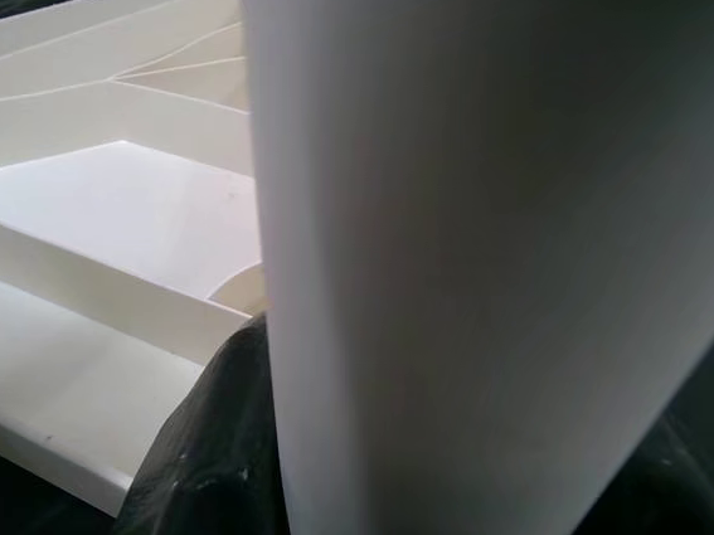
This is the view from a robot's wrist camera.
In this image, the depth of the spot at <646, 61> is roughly 45 millimeters.
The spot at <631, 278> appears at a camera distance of 54 millimeters.
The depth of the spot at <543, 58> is 46 millimeters.
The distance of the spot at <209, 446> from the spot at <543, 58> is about 53 millimeters.
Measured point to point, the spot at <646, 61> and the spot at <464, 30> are 16 millimeters apart.
